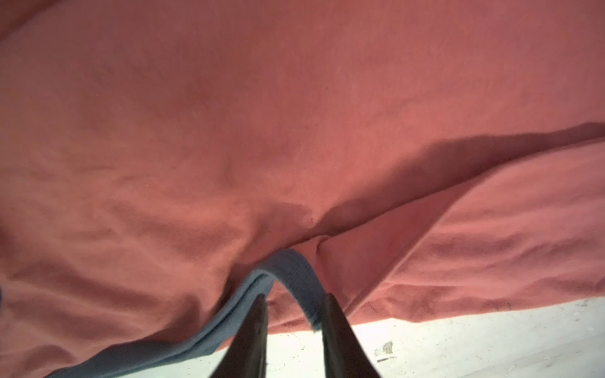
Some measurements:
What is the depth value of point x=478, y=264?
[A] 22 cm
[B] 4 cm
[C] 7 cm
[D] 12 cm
D
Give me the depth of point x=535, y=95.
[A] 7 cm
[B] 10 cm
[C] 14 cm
B
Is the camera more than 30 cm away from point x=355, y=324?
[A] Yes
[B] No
B
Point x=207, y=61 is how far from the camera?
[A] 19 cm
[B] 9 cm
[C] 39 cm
B
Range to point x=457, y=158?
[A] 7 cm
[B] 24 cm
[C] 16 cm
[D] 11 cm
D
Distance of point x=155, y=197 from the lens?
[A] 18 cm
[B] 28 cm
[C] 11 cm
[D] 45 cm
C
